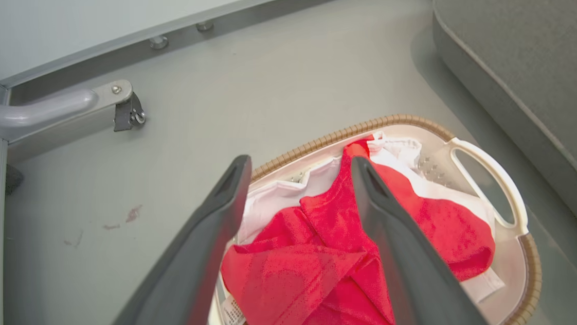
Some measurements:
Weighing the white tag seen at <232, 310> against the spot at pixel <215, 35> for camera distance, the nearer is the white tag seen at <232, 310>.
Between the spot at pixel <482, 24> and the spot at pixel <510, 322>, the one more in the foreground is the spot at pixel <510, 322>.
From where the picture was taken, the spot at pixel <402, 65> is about 51.1 centimetres away.
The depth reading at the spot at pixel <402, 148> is 31.1 centimetres.
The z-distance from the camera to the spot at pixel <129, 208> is 41.2 centimetres.
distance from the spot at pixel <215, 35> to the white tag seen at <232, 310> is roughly 55.1 centimetres
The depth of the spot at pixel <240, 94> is 49.3 centimetres.
